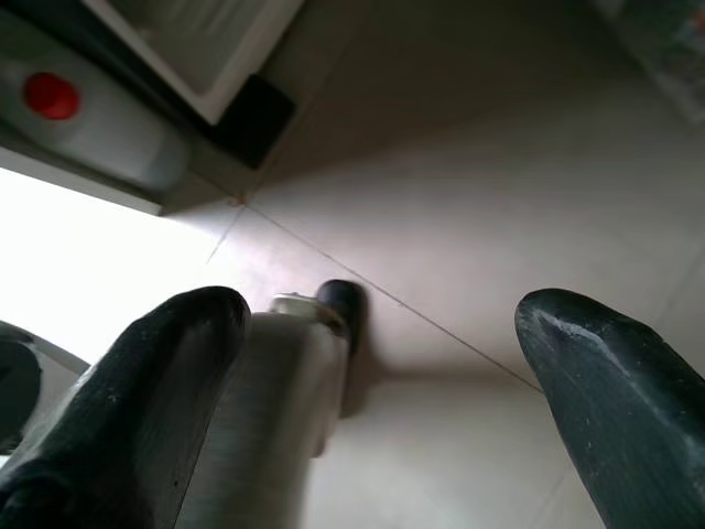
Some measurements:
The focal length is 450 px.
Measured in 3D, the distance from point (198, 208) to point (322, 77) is 26 cm.
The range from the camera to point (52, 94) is 41 cm.
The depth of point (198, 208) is 65 cm.
